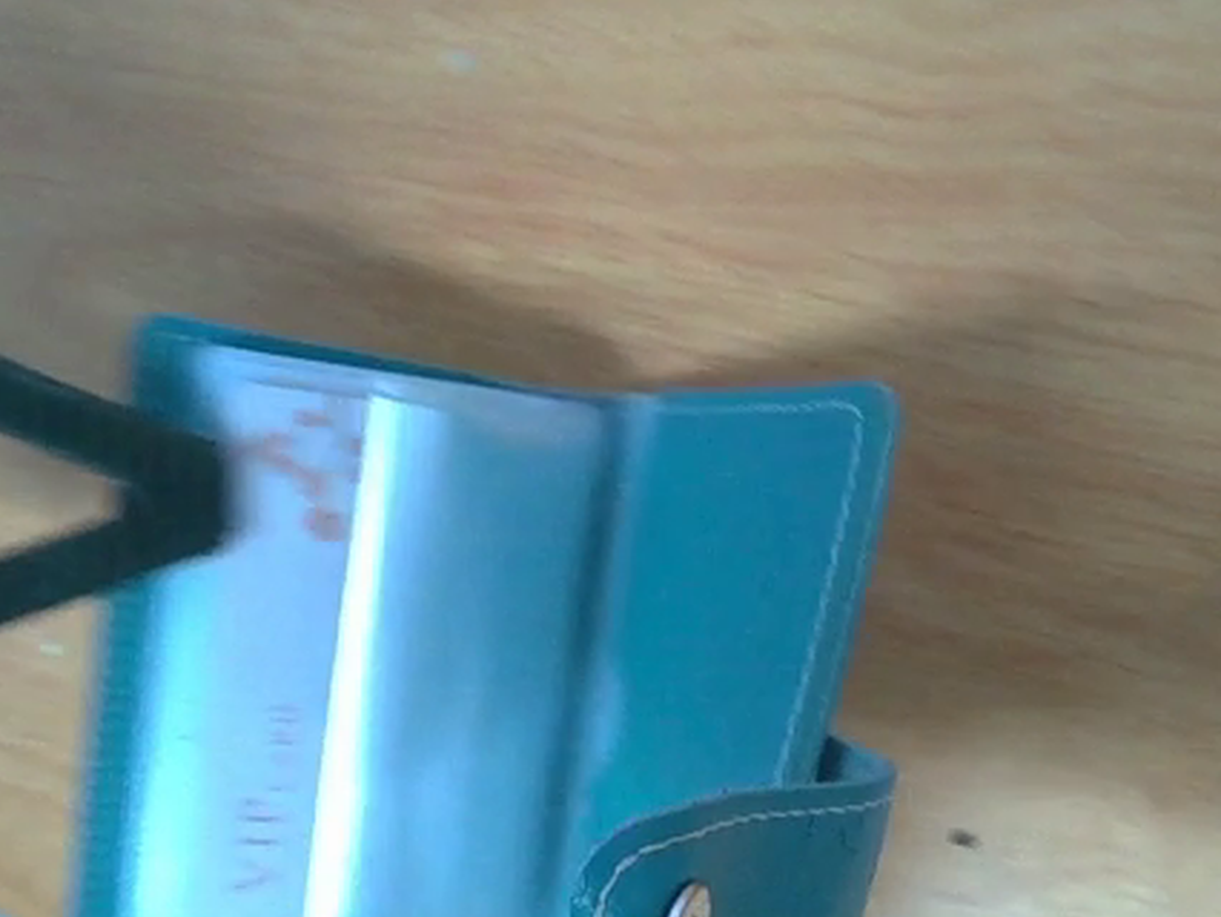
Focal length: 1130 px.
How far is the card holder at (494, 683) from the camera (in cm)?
17.0
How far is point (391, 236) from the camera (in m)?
0.21
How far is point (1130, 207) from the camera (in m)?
0.16
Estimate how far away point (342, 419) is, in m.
0.17
